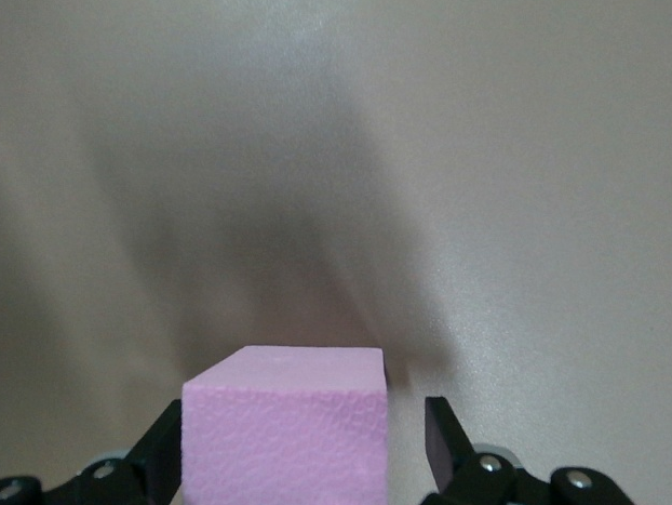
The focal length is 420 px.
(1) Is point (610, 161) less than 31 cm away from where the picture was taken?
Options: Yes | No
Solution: Yes
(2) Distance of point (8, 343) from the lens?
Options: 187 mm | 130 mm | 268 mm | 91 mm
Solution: 187 mm
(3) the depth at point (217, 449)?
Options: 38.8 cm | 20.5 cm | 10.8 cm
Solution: 10.8 cm
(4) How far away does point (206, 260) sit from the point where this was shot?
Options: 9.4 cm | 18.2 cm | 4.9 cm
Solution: 18.2 cm
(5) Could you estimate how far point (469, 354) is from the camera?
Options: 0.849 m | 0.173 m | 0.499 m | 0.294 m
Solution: 0.173 m
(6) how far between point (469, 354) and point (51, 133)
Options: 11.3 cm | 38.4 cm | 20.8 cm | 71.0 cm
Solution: 20.8 cm
